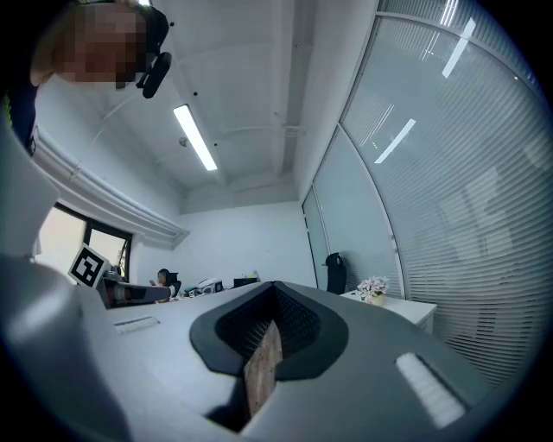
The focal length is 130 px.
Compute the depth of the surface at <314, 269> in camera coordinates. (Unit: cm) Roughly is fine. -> 259 centimetres
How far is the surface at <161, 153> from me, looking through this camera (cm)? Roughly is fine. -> 202 centimetres
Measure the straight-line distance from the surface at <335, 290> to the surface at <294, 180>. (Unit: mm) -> 2759 millimetres
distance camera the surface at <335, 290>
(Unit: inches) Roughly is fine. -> 51 inches
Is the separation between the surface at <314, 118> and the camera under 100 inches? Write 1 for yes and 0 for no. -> 1
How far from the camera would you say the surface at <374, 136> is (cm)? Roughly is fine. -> 75 centimetres
